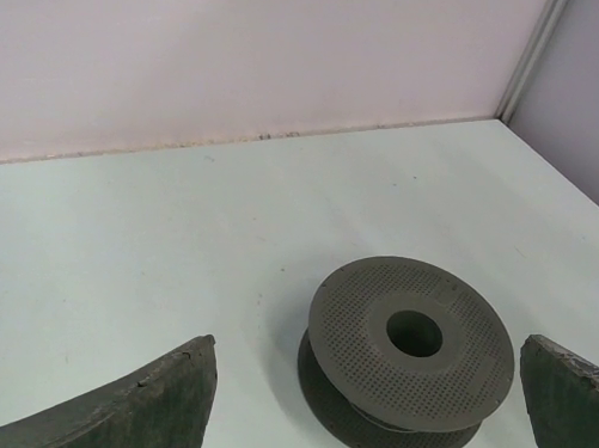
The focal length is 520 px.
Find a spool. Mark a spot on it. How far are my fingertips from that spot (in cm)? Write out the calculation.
Where the fingertips would meet: at (368, 347), depth ≈ 14.9 cm
Spool: at (407, 355), depth ≈ 45.7 cm
Ahead = object depth - fingertip depth = 45.7 - 14.9 = 30.8 cm
Right of the fingertips ≈ 3.1 cm
Down from the fingertips ≈ 4.7 cm
Straight-line distance = √(ahead² + right² + down²) = √(30.8² + 3.1² + 4.7²) = 31.3 cm
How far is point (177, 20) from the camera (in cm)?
59.0
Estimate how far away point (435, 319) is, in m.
0.50
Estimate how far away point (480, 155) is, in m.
0.88
